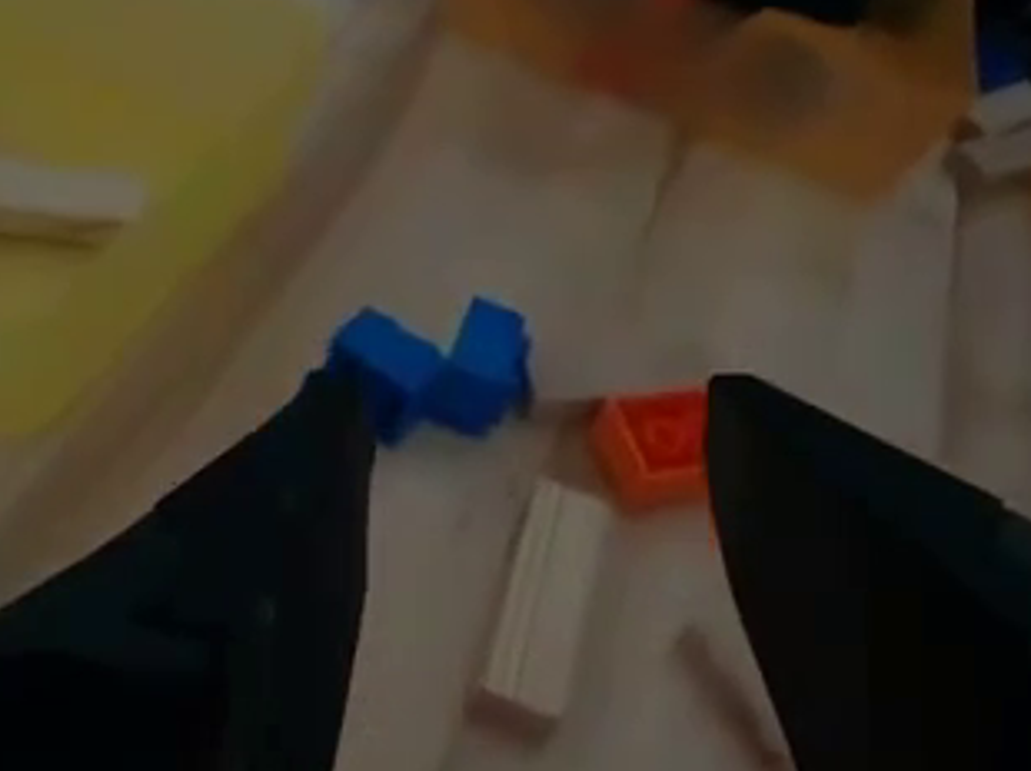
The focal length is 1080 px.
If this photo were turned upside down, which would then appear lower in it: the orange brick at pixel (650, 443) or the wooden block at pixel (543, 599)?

The orange brick

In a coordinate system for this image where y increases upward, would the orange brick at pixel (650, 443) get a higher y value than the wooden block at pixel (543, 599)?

Yes

